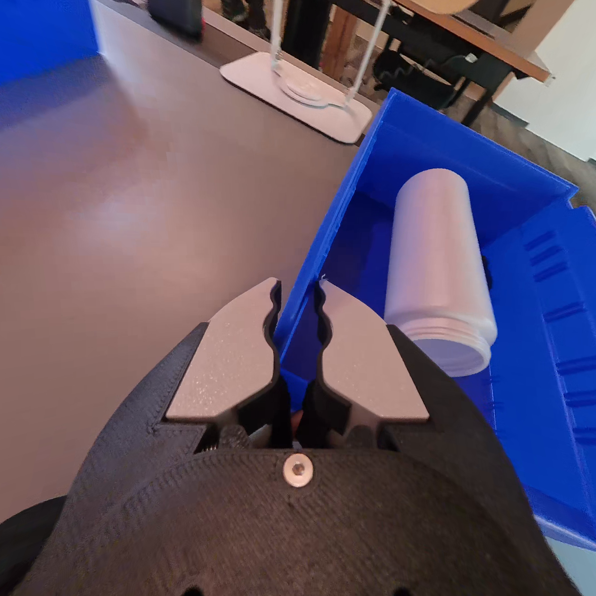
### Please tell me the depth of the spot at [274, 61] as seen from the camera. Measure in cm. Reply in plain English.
The z-distance from the camera to the spot at [274, 61] is 40.9 centimetres.

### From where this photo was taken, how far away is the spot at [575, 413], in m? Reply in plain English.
The spot at [575, 413] appears at a camera distance of 0.167 metres.

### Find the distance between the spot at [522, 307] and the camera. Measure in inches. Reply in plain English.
Seen from the camera, the spot at [522, 307] lies at a depth of 9.3 inches.

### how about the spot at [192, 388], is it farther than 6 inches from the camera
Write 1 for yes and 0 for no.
0

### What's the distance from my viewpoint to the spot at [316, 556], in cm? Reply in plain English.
The distance between the lens and the spot at [316, 556] is 4.0 centimetres.

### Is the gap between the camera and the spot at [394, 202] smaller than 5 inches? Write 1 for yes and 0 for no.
0

